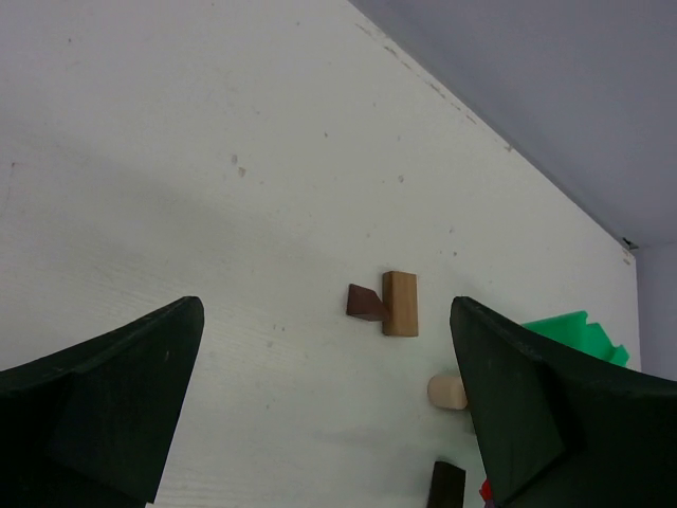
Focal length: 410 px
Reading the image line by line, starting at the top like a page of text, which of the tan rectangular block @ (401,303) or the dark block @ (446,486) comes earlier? the tan rectangular block
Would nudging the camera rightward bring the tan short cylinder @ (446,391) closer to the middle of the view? yes
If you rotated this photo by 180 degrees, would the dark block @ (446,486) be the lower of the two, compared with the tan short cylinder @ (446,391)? no
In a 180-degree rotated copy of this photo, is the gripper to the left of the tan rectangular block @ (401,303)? no
